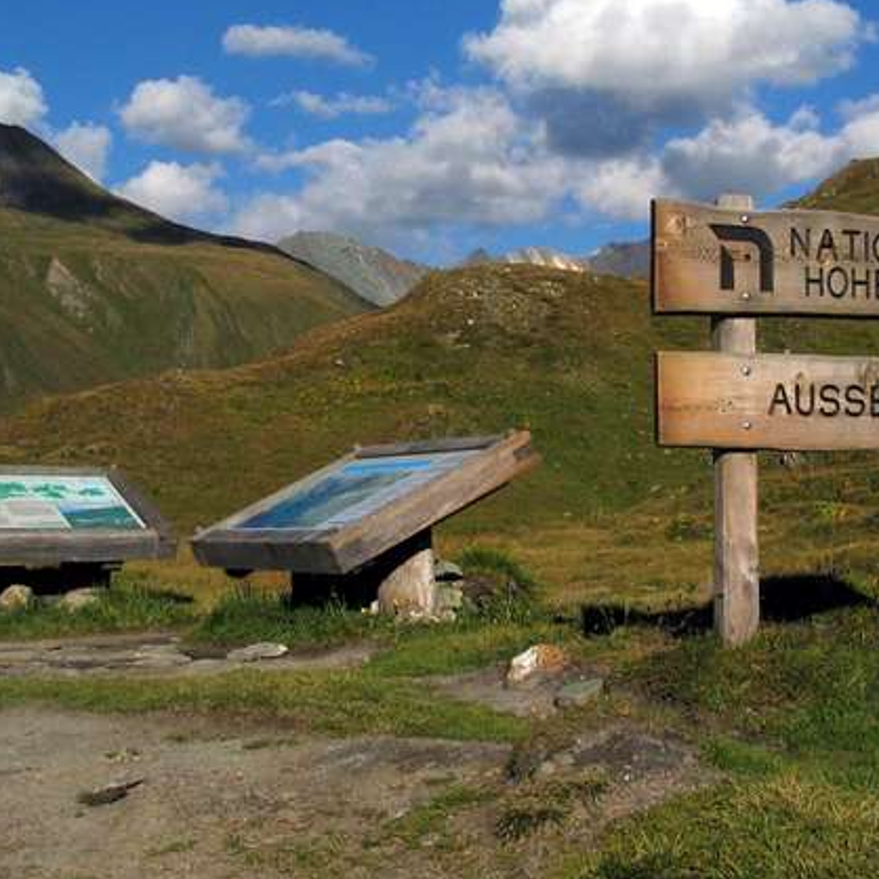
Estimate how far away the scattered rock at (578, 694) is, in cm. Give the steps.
Endpoints: (554, 699), (603, 686)
Real span: about 35.3 cm
Apparent span = sqrt((603 - 554)^2 + (699 - 686)^2) = 51 px
Focal length: about 1410 px
Distance from the camera = focal length * real span / apparent span = 1410 * 35.3 / 51 = 975.9 cm
